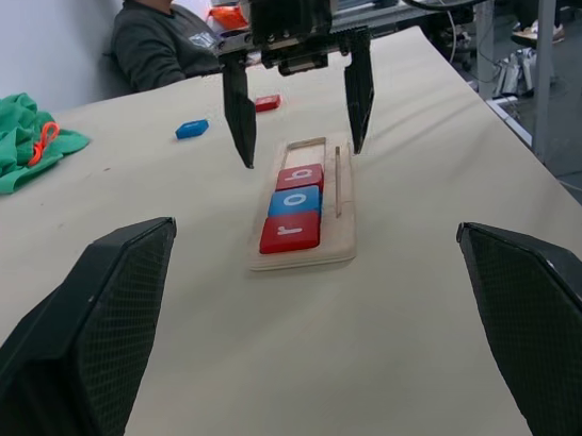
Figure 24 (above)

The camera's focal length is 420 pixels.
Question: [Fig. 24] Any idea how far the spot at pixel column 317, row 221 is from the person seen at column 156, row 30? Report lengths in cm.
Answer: Best guess: 98.2 cm.

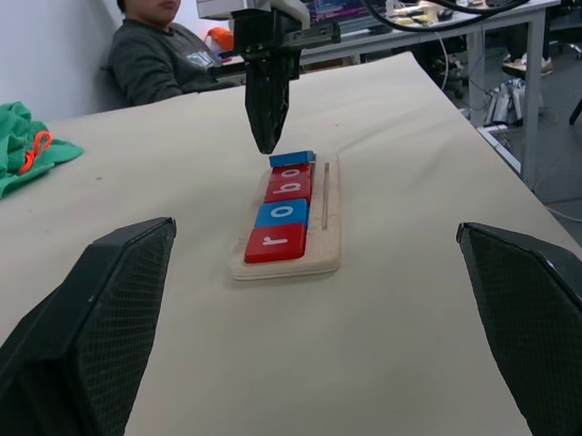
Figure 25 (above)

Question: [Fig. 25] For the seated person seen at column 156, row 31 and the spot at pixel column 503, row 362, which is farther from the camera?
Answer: The seated person seen at column 156, row 31, I'd say.

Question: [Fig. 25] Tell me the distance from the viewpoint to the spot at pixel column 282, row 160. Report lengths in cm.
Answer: The depth is 30.3 cm.

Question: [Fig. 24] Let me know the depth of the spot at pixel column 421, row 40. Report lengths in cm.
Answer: Looks like 59.2 cm.

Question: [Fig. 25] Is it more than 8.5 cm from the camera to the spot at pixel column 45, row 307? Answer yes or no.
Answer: No.

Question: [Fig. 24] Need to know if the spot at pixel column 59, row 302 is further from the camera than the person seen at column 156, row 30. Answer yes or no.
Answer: No.

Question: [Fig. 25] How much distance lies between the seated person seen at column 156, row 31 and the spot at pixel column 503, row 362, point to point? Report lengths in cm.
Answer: About 121.4 cm.

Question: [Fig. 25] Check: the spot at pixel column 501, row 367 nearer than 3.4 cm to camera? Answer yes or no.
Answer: No.

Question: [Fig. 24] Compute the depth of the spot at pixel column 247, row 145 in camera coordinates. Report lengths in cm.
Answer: I'd estimate 27.2 cm.

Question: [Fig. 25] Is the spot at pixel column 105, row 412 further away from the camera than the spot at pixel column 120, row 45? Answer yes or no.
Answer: No.

